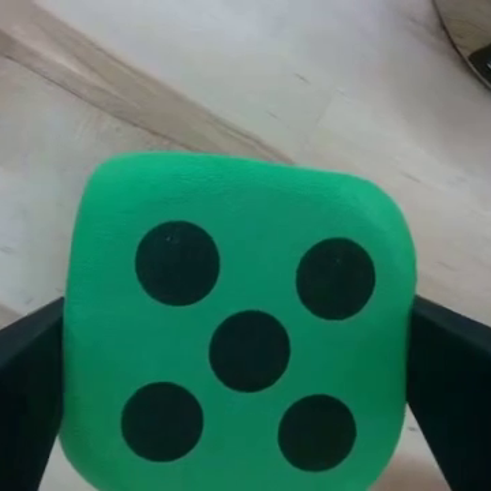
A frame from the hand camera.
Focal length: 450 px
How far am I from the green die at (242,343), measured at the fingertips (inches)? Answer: approximately 0.7 inches
